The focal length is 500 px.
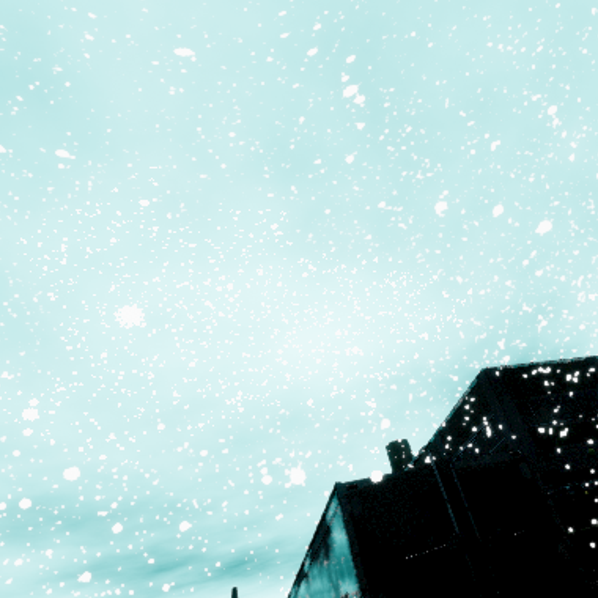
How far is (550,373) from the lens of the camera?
30011mm

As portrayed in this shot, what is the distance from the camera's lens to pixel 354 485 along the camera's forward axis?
5.94 m

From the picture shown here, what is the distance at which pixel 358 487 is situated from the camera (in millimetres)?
5942

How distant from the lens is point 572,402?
1138 inches

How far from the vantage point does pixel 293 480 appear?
11.5 feet

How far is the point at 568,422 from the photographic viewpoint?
27722mm

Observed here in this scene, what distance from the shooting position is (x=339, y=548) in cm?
606

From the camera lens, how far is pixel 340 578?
608 cm

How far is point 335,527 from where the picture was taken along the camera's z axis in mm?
6141
